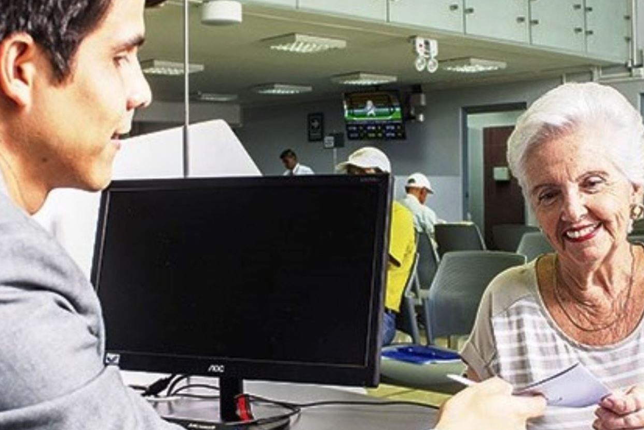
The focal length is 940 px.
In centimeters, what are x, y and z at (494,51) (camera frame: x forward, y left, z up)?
(922, -168, 159)

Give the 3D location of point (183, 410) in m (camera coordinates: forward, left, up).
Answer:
(1.61, 0.24, -0.34)

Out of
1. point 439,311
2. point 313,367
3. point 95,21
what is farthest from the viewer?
point 439,311

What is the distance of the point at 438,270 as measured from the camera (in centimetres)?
375

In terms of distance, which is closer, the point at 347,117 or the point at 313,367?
the point at 313,367

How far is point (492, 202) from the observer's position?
11580mm

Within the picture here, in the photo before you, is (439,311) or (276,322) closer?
(276,322)

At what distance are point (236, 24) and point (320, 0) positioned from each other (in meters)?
0.68

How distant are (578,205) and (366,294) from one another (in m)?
0.53

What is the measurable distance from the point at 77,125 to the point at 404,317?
4.51 metres

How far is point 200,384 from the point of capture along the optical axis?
185 cm

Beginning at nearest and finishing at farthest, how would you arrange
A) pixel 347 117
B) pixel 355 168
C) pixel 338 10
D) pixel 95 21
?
pixel 95 21 < pixel 355 168 < pixel 338 10 < pixel 347 117

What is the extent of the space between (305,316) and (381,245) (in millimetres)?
147

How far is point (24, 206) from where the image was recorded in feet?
2.55

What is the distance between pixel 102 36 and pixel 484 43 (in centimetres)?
826

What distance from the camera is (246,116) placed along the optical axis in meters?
14.3

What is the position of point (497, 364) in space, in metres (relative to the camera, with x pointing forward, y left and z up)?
(1.71, -0.32, -0.27)

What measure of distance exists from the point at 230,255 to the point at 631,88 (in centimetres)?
979

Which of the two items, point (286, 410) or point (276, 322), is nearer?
point (276, 322)

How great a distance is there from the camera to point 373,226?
1267 millimetres

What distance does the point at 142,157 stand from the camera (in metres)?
1.91

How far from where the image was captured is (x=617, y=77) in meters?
10.4

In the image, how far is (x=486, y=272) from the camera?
3.66 metres
